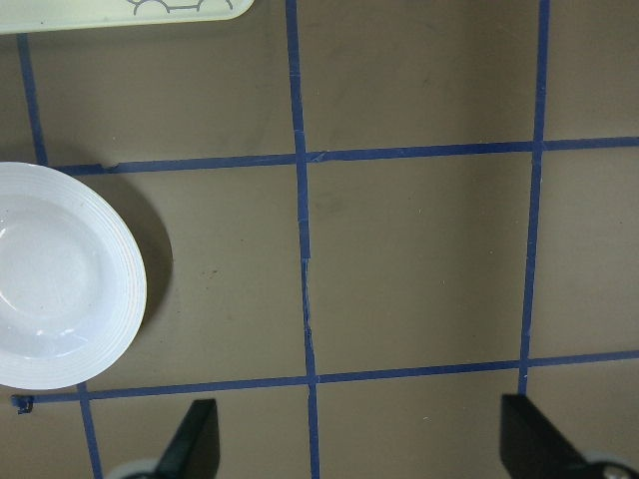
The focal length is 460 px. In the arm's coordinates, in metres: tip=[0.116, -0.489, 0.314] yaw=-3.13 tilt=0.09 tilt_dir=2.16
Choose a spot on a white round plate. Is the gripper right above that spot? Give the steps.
White round plate: at (72, 266)
Where the gripper would land: (319, 244)
Gap right in the image ≈ -0.245 m
Gap up in the image ≈ -0.015 m
Image right, in the arm's axes = (cos(yaw), sin(yaw)) = (cos(-3.13), sin(-3.13)) = (-1.000, -0.012)
Image up, in the arm's axes = (-sin(yaw), cos(yaw)) = (0.012, -1.000)
Move = gap right × image right + gap up × image up = -0.245 × (-1.000, -0.012) + (-0.015) × (0.012, -1.000) = (0.245, 0.018) m
Target = tip + move = (0.116, -0.489) + (0.245, 0.018) = (0.361, -0.471) m
Length of the move = √(0.245² + 0.018²) = 0.246 m
Lined up (within 0.02 m)? 0.246 ≥ 0.02, so no
